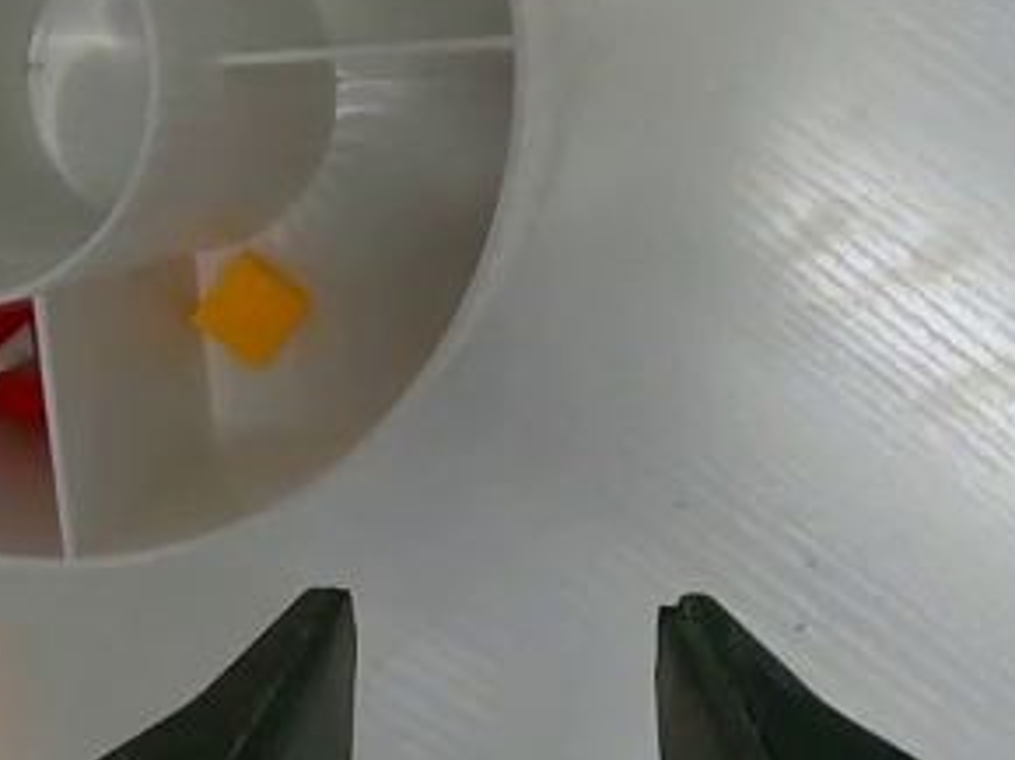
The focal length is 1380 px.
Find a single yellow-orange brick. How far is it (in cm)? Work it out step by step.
Pixel: (246, 309)
Opposite edges: (221, 349), (281, 272)
Size in the image = sqrt((281 - 221)**2 + (349 - 272)**2) = 98 px
True size ~ 1.9 cm
Distance = focal length * true size / size in the image = 1380 * 1.9 / 98 = 26.8 cm
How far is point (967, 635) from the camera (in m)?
0.296
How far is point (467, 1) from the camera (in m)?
0.260
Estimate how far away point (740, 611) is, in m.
0.299
